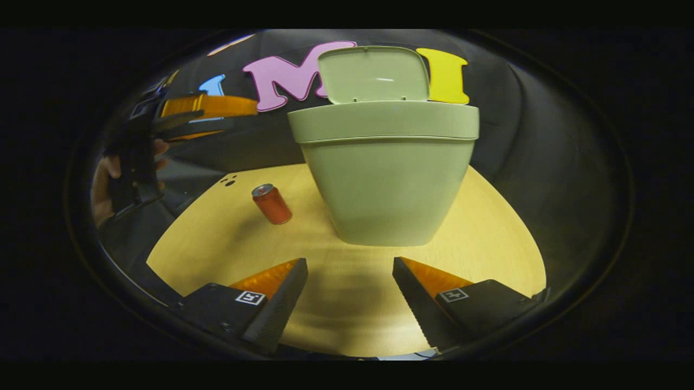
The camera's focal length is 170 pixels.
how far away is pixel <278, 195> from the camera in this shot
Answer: Relative to the camera, pixel <278, 195> sits at a depth of 13.7 inches.
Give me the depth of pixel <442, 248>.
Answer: As far as I can tell, pixel <442, 248> is 10.3 inches from the camera.
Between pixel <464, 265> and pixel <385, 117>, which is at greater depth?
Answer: Of pixel <464, 265> and pixel <385, 117>, the more distant from the viewpoint is pixel <464, 265>.
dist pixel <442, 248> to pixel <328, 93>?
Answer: Pixel <442, 248> and pixel <328, 93> are 16.3 inches apart.
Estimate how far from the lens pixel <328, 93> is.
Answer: Measured from the camera, pixel <328, 93> is 9.7 inches away.
